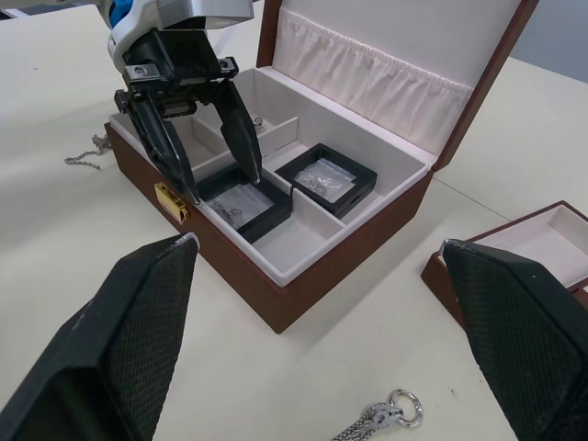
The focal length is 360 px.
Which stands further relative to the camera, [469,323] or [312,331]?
[312,331]

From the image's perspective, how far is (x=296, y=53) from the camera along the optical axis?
37.1cm

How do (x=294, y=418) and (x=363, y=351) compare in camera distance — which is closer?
(x=294, y=418)

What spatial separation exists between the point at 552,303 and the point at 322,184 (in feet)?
0.886

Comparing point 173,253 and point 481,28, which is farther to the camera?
point 481,28

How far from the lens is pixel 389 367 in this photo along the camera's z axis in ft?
0.766

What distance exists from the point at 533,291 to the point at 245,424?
18.8 cm

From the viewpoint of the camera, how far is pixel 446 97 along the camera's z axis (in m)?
0.284

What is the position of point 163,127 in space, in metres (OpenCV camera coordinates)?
(-0.082, -0.058, 0.230)

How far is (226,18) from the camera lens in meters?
0.203

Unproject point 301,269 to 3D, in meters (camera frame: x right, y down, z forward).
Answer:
(0.006, 0.031, 0.216)

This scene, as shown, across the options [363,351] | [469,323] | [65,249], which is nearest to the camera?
[469,323]

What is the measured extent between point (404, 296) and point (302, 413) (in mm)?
114

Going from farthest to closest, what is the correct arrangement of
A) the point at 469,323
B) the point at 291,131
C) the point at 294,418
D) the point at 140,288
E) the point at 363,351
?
1. the point at 291,131
2. the point at 363,351
3. the point at 294,418
4. the point at 469,323
5. the point at 140,288

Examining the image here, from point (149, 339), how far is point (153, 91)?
20.2 cm

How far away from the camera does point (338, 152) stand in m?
0.350

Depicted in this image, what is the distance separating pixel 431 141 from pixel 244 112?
0.159 metres

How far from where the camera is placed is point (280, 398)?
8.53 inches

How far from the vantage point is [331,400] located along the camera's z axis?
218 mm

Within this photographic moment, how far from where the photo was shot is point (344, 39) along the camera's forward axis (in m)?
0.328

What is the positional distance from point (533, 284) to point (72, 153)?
40.2 cm

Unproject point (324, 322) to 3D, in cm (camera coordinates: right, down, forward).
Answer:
(2.3, 7.4, 25.2)

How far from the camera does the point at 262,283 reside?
8.64 inches
